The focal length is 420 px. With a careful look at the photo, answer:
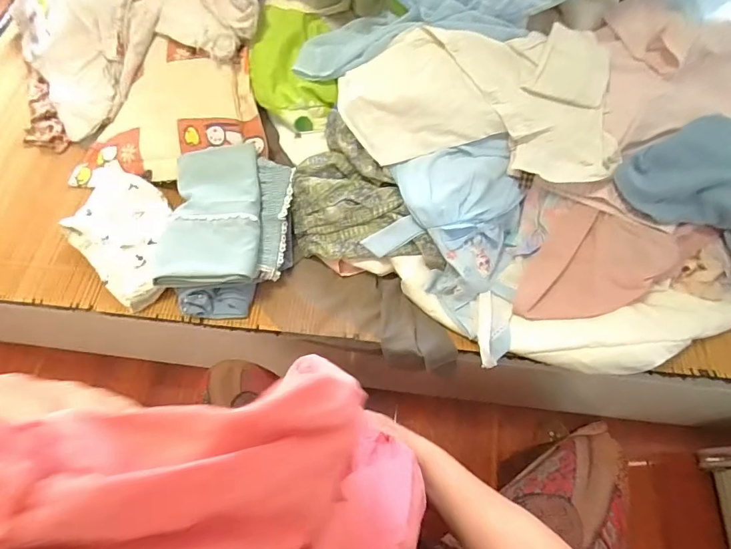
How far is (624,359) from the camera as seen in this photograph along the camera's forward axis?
0.633 m

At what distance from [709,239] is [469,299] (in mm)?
389

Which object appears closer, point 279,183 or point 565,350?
point 565,350

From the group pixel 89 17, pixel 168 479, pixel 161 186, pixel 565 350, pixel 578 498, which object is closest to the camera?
pixel 168 479

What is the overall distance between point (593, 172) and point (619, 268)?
153mm

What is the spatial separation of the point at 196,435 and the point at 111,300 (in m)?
0.762

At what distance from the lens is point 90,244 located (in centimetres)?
74.4

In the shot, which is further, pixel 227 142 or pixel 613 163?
pixel 227 142

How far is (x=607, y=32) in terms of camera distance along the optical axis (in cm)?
68.8

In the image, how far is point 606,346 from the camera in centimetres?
61.8

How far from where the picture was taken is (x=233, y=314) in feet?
2.323

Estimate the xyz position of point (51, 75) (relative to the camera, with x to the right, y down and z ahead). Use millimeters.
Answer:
(-680, -429, 918)

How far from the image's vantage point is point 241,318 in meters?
0.710

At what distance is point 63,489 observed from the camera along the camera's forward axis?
62 mm

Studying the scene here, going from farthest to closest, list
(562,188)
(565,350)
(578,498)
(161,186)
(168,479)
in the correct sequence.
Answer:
(161,186), (562,188), (565,350), (578,498), (168,479)

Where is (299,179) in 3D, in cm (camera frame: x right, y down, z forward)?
(-11.0, -15.8, 71.2)

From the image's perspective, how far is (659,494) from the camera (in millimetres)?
977

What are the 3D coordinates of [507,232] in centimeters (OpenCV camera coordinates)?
(24.4, -7.3, 73.0)

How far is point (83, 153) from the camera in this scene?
86.8 cm

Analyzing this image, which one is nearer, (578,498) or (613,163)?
(578,498)

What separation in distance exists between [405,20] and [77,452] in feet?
2.472

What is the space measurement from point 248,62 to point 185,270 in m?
0.376

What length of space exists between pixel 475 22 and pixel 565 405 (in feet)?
3.091
